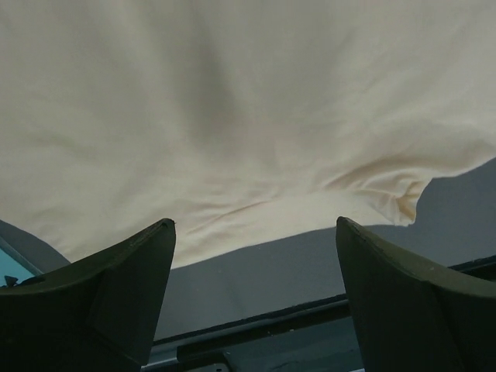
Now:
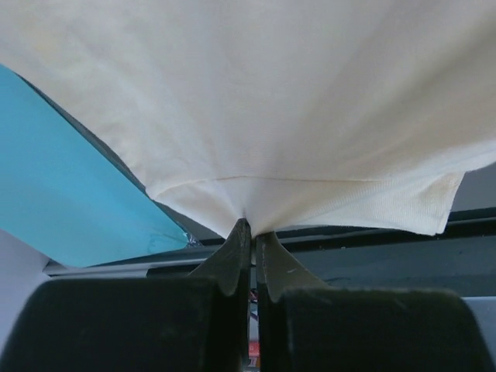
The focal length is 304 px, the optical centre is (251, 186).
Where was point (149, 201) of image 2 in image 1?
hidden
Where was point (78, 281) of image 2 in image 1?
on the gripper
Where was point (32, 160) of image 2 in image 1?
out of view
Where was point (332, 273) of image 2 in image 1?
[281, 358]
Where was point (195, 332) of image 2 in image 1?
on the gripper
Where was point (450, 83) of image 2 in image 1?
[385, 180]
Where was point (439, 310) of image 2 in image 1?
on the gripper
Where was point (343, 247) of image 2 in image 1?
[292, 330]
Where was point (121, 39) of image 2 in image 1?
[66, 136]
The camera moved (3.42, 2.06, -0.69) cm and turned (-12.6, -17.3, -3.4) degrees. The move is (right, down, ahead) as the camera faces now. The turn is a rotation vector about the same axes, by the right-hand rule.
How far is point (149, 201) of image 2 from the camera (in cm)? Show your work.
Same point in image 1: hidden, so can't triangulate
Estimated depth: about 31.6 cm
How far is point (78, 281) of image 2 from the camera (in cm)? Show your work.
Same point in image 1: it moves with the camera, so can't triangulate
Estimated depth: about 3.5 cm
